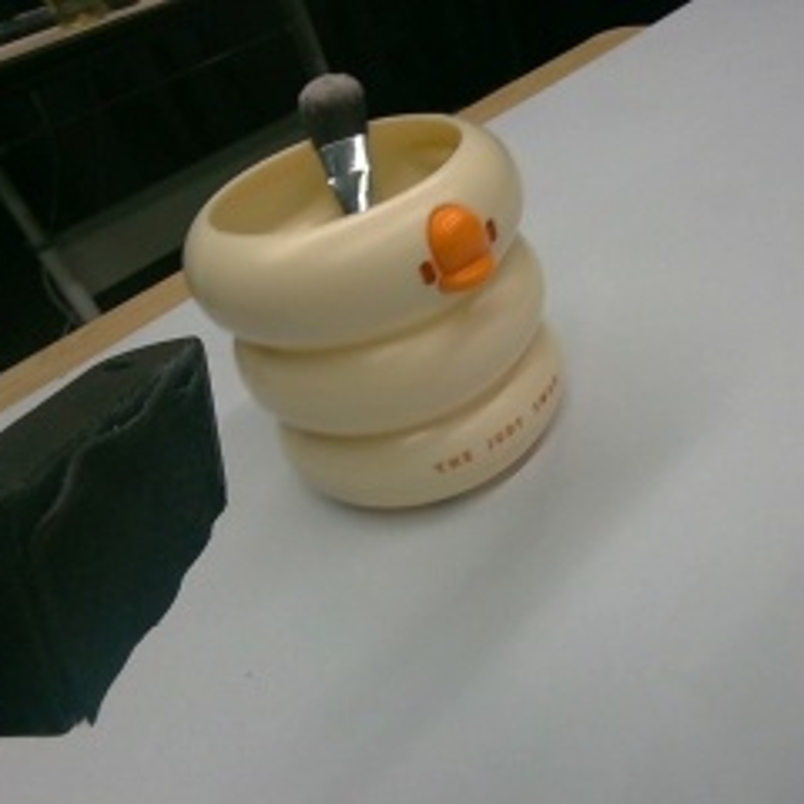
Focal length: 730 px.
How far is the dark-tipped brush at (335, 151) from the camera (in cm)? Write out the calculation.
Actual size ≈ 4.2 cm
Opposite edges: (330, 74), (339, 201)
Size in the image = sqrt((339 - 330)^2 + (201 - 74)^2) = 127 px
Depth = focal length * actual size / size in the image = 730 * 4.2 / 127 = 24.1 cm
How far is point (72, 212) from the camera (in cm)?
158.3
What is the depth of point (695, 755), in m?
0.16
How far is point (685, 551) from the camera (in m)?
0.20
